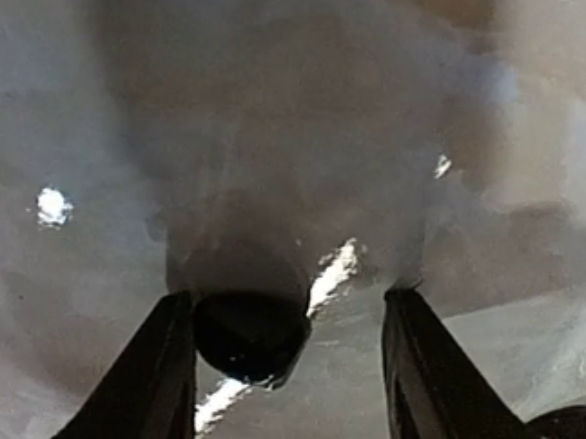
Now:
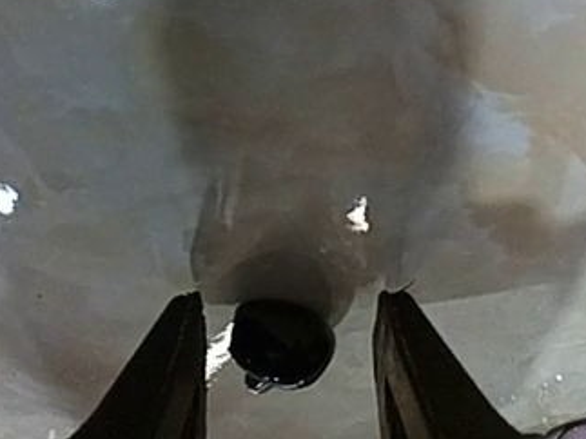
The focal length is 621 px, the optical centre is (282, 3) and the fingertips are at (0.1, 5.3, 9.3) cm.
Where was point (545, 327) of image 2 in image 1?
[576, 297]
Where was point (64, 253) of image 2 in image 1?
[33, 250]
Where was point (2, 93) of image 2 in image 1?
out of view
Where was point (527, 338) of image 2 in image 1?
[556, 308]
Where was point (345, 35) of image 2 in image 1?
out of view
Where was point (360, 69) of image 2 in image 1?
[297, 17]
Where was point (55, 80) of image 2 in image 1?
out of view
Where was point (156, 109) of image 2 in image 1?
[89, 86]
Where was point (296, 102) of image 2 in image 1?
[235, 63]
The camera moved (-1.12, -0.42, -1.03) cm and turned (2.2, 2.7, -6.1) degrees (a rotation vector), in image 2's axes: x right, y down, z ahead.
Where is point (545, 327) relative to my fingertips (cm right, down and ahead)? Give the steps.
Same point in image 1: (576, 297)
Lens distortion: too large to triangulate
Depth ≈ 10.4 cm
Right of the camera ≈ 5.2 cm
Down from the camera ≈ 6.4 cm
From the fingertips = (right, down, depth) - fingertips = (5.2, 6.4, 10.4) - (0.1, 5.3, 9.3) = (5.1, 1.1, 1.1) cm
Between the fingers? no
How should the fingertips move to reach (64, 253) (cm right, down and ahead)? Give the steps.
Same point in image 1: (33, 250)
Lens distortion: too large to triangulate
Depth ≈ 9.5 cm
Right of the camera ≈ -3.7 cm
Down from the camera ≈ 4.3 cm
From the fingertips = (right, down, depth) - fingertips = (-3.7, 4.3, 9.5) - (0.1, 5.3, 9.3) = (-3.8, -1.0, 0.2) cm
Between the fingers? maybe
